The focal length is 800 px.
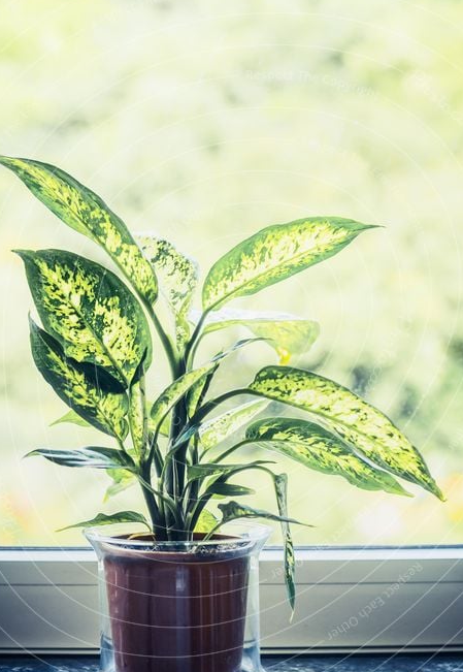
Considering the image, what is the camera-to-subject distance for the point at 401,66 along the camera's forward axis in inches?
34.4

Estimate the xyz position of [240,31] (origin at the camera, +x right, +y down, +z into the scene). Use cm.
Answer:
(1, -33, 89)

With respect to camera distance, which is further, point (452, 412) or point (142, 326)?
point (452, 412)

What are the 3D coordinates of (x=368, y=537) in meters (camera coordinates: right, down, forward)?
(0.15, 0.21, 0.85)

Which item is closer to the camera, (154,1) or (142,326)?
(142,326)

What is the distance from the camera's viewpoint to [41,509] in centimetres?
87

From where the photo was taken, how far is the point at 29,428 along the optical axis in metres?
0.86

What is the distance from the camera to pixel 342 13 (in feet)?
2.91

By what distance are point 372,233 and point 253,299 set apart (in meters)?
0.15

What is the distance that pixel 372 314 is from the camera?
33.7 inches

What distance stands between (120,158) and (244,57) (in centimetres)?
18

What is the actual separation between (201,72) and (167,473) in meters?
0.47

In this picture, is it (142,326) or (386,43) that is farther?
(386,43)

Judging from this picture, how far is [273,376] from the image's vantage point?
2.04ft

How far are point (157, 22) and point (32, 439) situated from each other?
1.55ft

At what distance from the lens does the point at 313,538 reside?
2.79 feet

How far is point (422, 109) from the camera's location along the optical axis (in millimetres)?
868

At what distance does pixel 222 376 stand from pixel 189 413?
0.64 feet

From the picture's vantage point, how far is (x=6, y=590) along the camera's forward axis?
0.80 meters

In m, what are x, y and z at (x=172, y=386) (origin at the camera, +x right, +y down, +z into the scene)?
(-0.04, 0.04, 0.60)

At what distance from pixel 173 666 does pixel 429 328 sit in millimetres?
440
